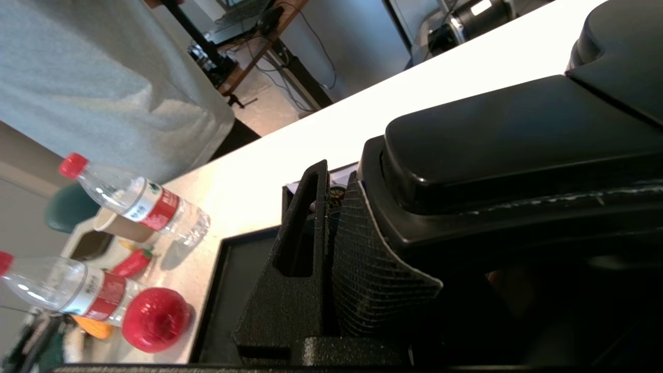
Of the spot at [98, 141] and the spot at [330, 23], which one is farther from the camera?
spot at [330, 23]
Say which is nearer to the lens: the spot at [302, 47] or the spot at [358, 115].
spot at [358, 115]
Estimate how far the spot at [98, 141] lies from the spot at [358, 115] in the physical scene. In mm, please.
555
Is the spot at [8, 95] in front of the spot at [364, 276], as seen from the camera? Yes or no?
No.
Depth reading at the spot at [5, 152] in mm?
1753
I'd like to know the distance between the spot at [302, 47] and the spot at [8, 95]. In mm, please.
1197
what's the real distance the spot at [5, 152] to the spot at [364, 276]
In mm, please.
2417
